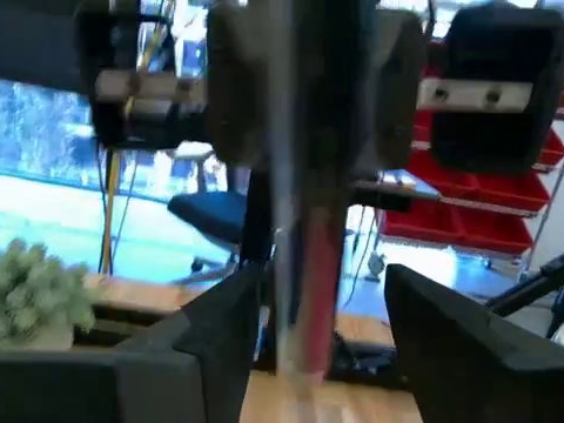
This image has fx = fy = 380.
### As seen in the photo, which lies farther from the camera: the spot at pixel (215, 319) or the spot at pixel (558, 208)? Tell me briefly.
The spot at pixel (558, 208) is deeper.

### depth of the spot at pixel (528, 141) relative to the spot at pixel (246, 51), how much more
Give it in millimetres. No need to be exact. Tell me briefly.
Something like 27 mm.

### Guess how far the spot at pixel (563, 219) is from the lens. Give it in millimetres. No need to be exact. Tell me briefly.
It's roughly 2781 mm from the lens.

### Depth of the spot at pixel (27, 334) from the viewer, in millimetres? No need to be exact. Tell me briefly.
Roughly 365 mm from the viewpoint.

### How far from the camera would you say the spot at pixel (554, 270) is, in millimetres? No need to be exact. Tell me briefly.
The depth is 513 mm.

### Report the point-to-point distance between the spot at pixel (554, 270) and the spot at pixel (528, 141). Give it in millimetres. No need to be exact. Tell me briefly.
They're about 479 mm apart.

